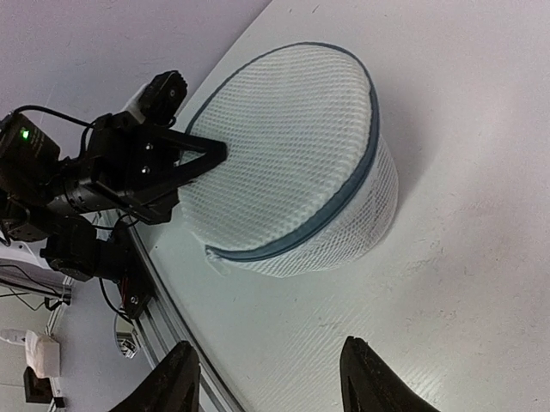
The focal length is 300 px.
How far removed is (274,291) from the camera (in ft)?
1.004

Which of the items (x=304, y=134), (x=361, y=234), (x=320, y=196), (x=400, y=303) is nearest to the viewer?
(x=320, y=196)

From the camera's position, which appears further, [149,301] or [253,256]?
[149,301]

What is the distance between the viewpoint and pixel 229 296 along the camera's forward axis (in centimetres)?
33.8

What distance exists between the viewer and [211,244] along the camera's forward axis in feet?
0.606

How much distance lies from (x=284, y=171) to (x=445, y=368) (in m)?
0.205

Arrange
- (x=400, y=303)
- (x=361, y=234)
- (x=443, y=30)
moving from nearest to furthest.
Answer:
(x=361, y=234), (x=400, y=303), (x=443, y=30)

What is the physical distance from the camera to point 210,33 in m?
0.516

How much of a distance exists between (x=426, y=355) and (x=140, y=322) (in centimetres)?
39.1

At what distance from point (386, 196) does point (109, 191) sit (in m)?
0.214

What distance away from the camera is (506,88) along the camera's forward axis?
220 millimetres

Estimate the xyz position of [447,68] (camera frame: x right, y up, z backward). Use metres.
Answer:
(0.202, 0.158, -0.268)

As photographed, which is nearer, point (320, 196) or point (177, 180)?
point (320, 196)

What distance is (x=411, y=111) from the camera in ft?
0.922

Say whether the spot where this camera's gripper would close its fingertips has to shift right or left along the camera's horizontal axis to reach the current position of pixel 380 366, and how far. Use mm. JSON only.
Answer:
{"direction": "right", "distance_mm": 31}

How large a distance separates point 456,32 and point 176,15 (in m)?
0.472

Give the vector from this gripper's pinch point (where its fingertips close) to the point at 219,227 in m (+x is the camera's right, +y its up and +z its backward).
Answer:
(-0.032, 0.038, -0.092)

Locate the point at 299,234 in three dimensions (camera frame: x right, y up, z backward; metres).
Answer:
(0.017, -0.015, -0.160)

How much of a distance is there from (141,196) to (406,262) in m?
0.228

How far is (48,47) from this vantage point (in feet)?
1.152

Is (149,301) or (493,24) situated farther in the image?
(149,301)

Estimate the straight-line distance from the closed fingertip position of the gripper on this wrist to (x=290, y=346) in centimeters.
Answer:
20.2

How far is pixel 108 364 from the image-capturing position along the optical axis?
1.393 feet

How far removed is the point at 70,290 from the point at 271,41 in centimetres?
71.7

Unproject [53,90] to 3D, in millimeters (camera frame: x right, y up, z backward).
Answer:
(-381, 206, -397)

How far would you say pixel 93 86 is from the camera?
44.0cm

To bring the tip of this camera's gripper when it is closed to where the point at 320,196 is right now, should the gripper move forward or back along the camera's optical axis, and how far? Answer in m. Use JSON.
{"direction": "forward", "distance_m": 0.062}
